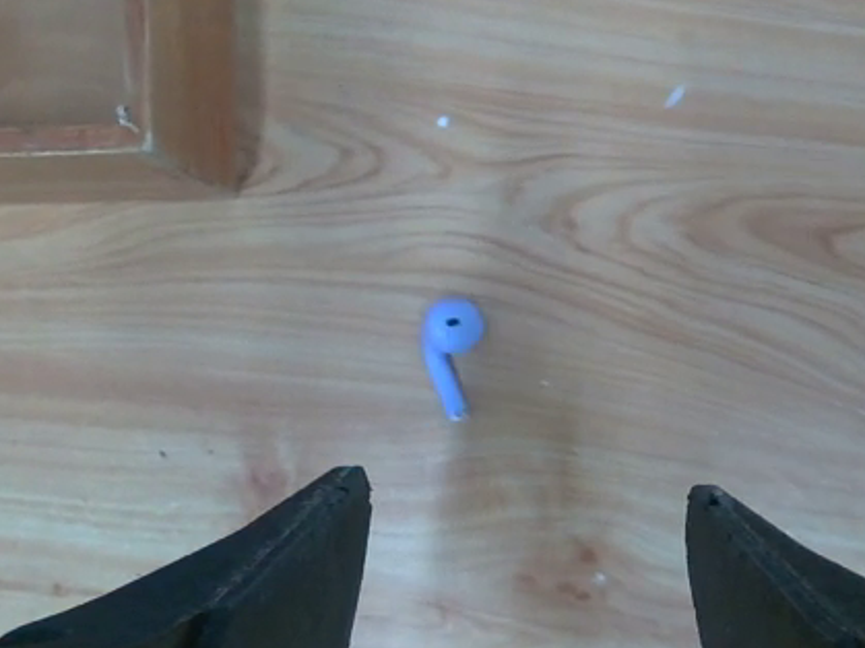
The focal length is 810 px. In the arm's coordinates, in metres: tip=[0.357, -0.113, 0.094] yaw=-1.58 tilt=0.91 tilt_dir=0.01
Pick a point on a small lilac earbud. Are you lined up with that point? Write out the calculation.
Small lilac earbud: at (455, 322)
Going straight down, the gripper lands at: (533, 473)
Error right in the picture ≈ -0.022 m
Error up in the picture ≈ 0.041 m
Picture right, in the arm's axes = (cos(yaw), sin(yaw)) = (cos(-1.58), sin(-1.58)) = (-0.009, -1.000)
Picture up, in the arm's axes = (-sin(yaw), cos(yaw)) = (1.000, -0.009)
Move = error right * picture right + error up * picture up = -0.022 * (-0.009, -1.000) + 0.041 * (1.000, -0.009) = (0.041, 0.022) m
Goal = tip + move = (0.357, -0.113) + (0.041, 0.022) = (0.398, -0.091) m
Length of the move = sqrt(0.041^2 + 0.022^2) = 0.047 m
Lined up (within 0.02 m)? 0.047 >= 0.02, so no
